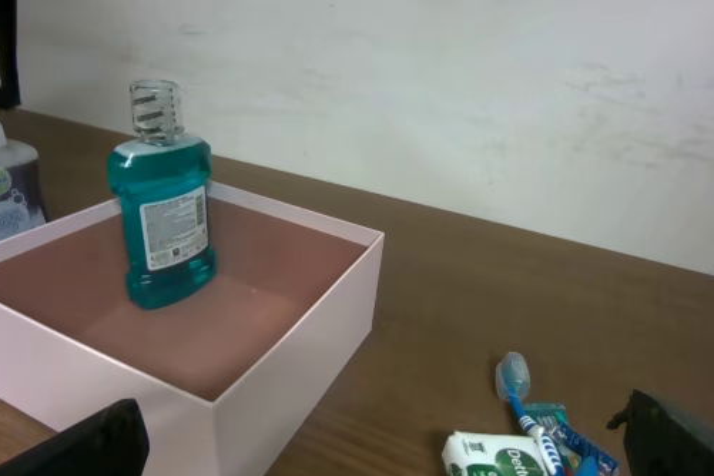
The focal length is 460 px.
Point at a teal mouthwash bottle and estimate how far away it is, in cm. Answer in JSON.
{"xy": [161, 163], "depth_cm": 32.4}
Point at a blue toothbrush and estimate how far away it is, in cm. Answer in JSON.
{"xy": [512, 375], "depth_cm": 33.0}
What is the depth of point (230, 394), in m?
0.197
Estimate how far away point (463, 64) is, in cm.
54.0
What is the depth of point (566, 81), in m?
0.512
